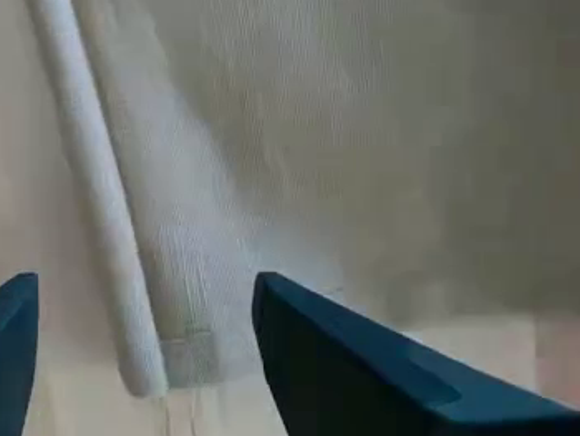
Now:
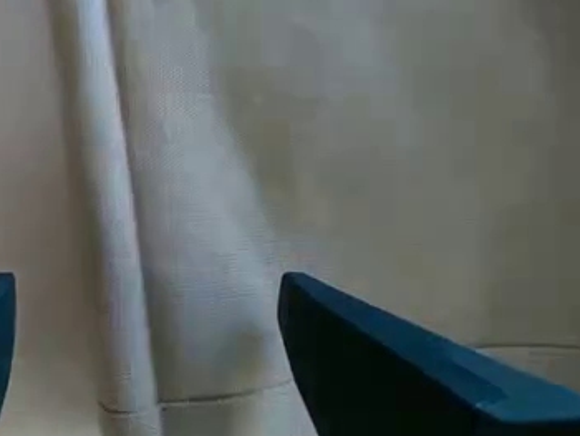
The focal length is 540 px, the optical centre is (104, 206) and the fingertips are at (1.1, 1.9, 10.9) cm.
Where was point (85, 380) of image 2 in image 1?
[103, 324]
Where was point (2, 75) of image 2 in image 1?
[14, 100]
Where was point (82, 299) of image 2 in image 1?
[93, 263]
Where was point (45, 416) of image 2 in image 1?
[77, 354]
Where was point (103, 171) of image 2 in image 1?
[99, 182]
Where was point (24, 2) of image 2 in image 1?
[21, 40]
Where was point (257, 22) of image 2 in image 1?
[205, 28]
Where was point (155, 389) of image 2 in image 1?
[156, 335]
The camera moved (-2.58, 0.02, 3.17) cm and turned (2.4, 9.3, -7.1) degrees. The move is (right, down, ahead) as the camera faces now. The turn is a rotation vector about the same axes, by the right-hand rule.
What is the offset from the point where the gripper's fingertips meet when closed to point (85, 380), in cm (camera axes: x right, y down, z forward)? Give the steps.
Same point in image 1: (103, 324)
Lens distortion: small
With the camera's turn undone = (103, 324) rotated by (-2.4, -9.3, 7.1) degrees = (-2, 343)
Parallax in x = -2 - 85 = -87 px
Pixels from centre = -2 - 104 = -106 px
Depth = (focal length × move right - pixels from centre × move ahead) / parallax = (540 × (-2.58) - (-106) × 3.17) / (-87) = (-1393.2 - (-336.02)) / (-87) = -1057.18 / (-87) = 12.2 cm
Right of the camera = (x - centre x) × depth / focal length = (85 - 104) × 12.2 / 540 = -0.4 cm
Down from the camera = (y - centre y) × depth / focal length = (380 - 206) × 12.2 / 540 = 3.9 cm
From the fingertips = (right, down, depth) - fingertips = (-0.4, 3.9, 12.2) - (1.1, 1.9, 10.9) = (-1.5, 2.0, 1.3) cm
Is that point where the fingertips would close? no
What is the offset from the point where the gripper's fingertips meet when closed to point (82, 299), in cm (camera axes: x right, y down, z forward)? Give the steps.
Same point in image 1: (93, 263)
Lens distortion: small
With the camera's turn undone = (93, 263) rotated by (-2.4, -9.3, 7.1) degrees = (-4, 280)
Parallax in x = -4 - 82 = -86 px
Pixels from centre = -4 - 104 = -108 px
Depth = (focal length × move right - pixels from centre × move ahead) / parallax = (540 × (-2.58) - (-108) × 3.17) / (-86) = (-1393.2 - (-342.36)) / (-86) = -1050.84 / (-86) = 12.2 cm
Right of the camera = (x - centre x) × depth / focal length = (82 - 104) × 12.2 / 540 = -0.5 cm
Down from the camera = (y - centre y) × depth / focal length = (299 - 206) × 12.2 / 540 = 2.1 cm
From the fingertips = (right, down, depth) - fingertips = (-0.5, 2.1, 12.2) - (1.1, 1.9, 10.9) = (-1.6, 0.2, 1.3) cm
Is that point where the fingertips would close? maybe
